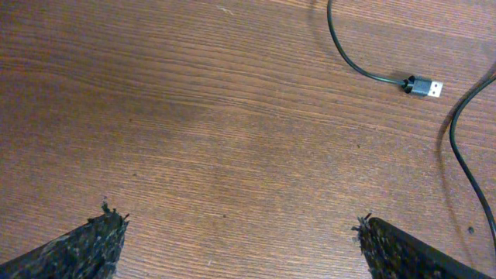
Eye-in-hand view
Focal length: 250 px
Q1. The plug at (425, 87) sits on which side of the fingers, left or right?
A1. Right.

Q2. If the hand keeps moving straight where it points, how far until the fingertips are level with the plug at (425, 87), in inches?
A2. Around 5.4 inches.

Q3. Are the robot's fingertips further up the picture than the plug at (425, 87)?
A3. No.

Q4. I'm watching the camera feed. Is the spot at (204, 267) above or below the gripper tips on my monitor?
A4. Below.

